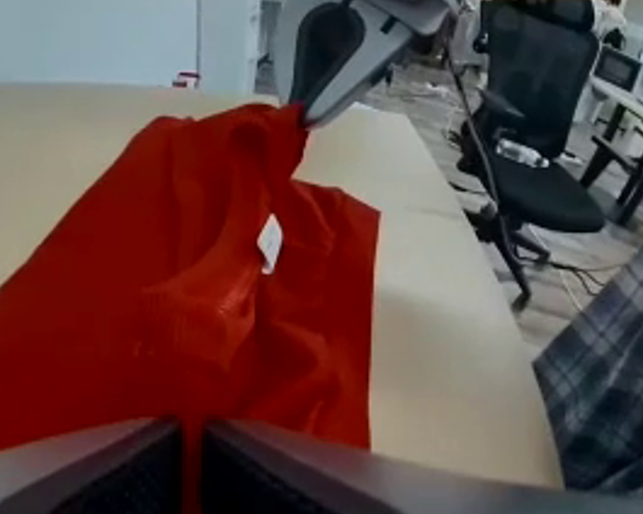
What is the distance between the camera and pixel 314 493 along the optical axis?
0.073 metres

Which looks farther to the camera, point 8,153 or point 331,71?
point 8,153

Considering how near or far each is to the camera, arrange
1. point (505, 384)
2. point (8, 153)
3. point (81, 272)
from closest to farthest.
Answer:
point (81, 272) < point (505, 384) < point (8, 153)

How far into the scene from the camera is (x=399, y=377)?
9.81 inches

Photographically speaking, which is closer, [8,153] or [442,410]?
[442,410]

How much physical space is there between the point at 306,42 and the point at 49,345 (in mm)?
287

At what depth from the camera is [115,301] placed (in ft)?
0.741

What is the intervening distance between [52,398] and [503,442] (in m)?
0.280

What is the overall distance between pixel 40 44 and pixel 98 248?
992mm

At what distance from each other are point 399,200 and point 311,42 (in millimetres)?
200

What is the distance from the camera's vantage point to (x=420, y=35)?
236mm

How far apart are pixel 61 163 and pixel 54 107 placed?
8.10 inches

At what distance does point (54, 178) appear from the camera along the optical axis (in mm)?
314

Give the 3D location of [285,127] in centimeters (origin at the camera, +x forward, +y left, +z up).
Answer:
(25.0, 2.2, 9.0)

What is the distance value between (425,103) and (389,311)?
3.493 metres

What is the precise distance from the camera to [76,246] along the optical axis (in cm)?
25.2

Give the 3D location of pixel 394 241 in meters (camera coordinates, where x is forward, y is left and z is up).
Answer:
(0.357, -0.068, 0.014)

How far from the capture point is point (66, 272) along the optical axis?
231mm

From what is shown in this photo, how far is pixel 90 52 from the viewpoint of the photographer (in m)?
0.983

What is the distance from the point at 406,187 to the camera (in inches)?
17.24

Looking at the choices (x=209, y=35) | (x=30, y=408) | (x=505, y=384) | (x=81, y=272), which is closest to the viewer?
(x=30, y=408)

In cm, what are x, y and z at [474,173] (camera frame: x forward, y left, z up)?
(144.9, -59.6, 31.0)

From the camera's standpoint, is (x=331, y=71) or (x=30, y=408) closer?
(x=30, y=408)
